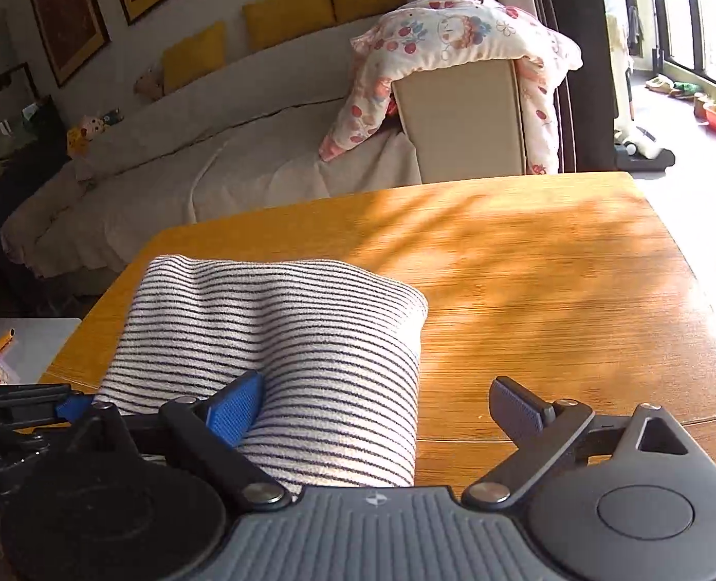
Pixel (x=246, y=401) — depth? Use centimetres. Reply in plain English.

I'd estimate 11.3 centimetres.

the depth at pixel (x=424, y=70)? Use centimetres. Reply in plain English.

59.6 centimetres, roughly.

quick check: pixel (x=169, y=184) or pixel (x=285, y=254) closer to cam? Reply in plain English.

Pixel (x=285, y=254) is closer.

